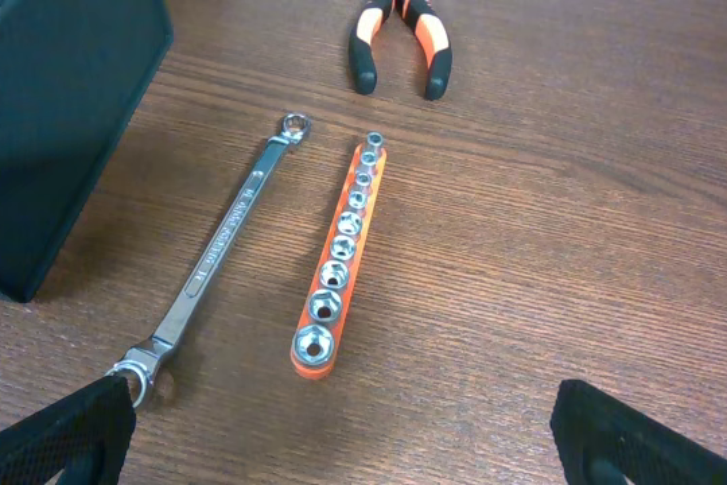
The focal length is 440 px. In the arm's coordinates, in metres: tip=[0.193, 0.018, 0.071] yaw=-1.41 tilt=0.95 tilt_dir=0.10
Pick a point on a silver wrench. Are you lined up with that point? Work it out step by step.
Silver wrench: at (147, 356)
Going straight down, the gripper lands at: (324, 440)
Error right in the image ≈ -0.069 m
Error up in the image ≈ 0.027 m
Image right, in the arm's axes = (cos(yaw), sin(yaw)) = (cos(-1.41), sin(-1.41)) = (0.160, -0.987)
Image up, in the arm's axes = (-sin(yaw), cos(yaw)) = (0.987, 0.160)
Move = error right × image right + error up × image up = -0.069 × (0.160, -0.987) + 0.027 × (0.987, 0.160) = (0.016, 0.072) m
Goal = tip + move = (0.193, 0.018) + (0.016, 0.072) = (0.209, 0.090) m
Distance to move = √(0.016² + 0.072²) = 0.074 m
Lined up (within 0.02 m)? 0.074 ≥ 0.02, so no
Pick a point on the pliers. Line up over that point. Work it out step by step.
Pliers: at (436, 51)
Going straight down, the gripper lands at: (324, 440)
Error right in the image ≈ 0.061 m
Error up in the image ≈ 0.212 m
Image right, in the arm's axes = (cos(yaw), sin(yaw)) = (cos(-1.41), sin(-1.41)) = (0.160, -0.987)
Image up, in the arm's axes = (-sin(yaw), cos(yaw)) = (0.987, 0.160)
Move = error right × image right + error up × image up = 0.061 × (0.160, -0.987) + 0.212 × (0.987, 0.160) = (0.219, -0.026) m
Goal = tip + move = (0.193, 0.018) + (0.219, -0.026) = (0.412, -0.008) m
Distance to move = √(0.219² + (-0.026)²) = 0.221 m
Lined up before the move (within 0.02 m)? 0.221 ≥ 0.02, so no
